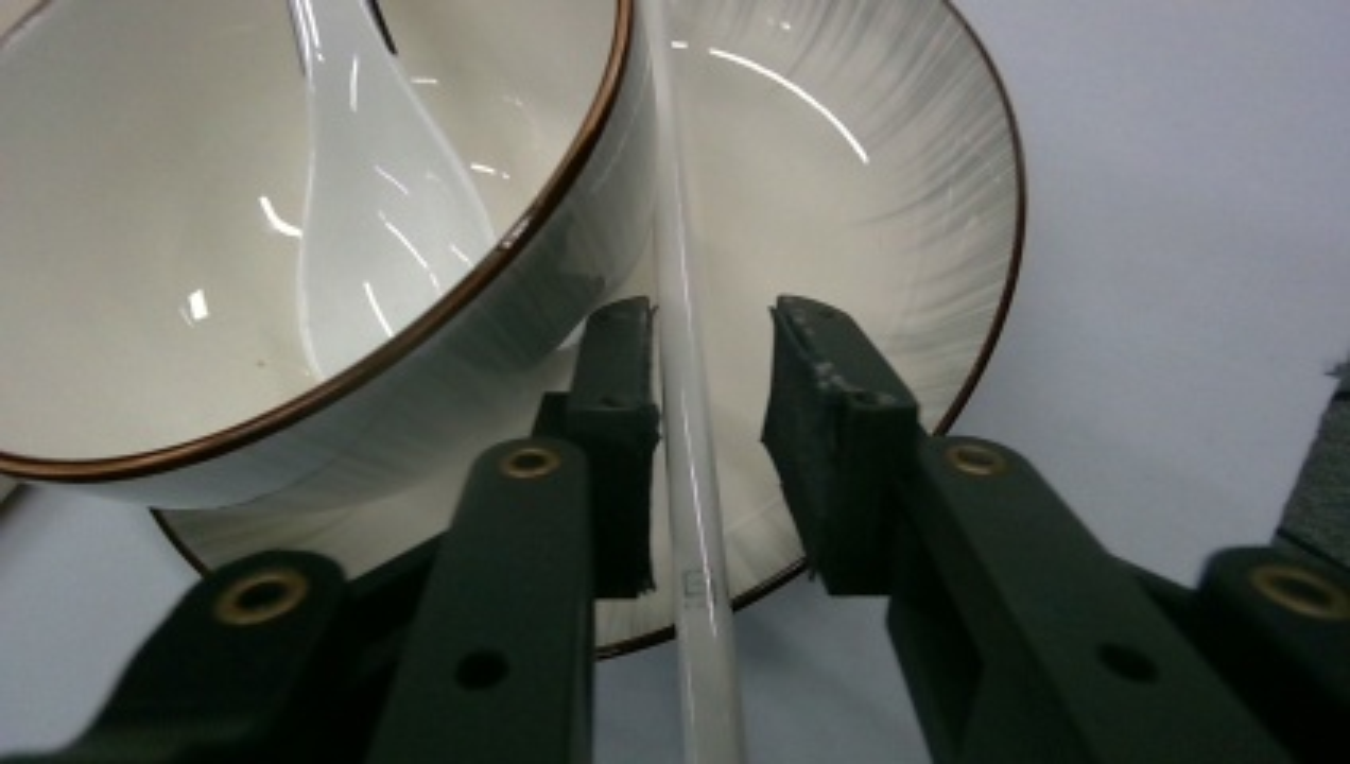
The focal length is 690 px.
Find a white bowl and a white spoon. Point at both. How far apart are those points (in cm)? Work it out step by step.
White bowl: pixel (189, 319), depth: about 13.0 cm
White spoon: pixel (367, 205), depth: about 12.9 cm
Gap across the image: about 4.0 cm
Depth gap = 13.0 - 12.9 = 0.1 cm
Distance = sqrt(gap across the image^2 + depth gap^2) = sqrt(4.0^2 + 0.1^2) = 4.0 cm
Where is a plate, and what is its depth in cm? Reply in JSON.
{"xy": [893, 205], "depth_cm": 13.9}
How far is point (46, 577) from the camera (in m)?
0.15
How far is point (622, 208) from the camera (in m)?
0.09
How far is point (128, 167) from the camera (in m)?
0.13
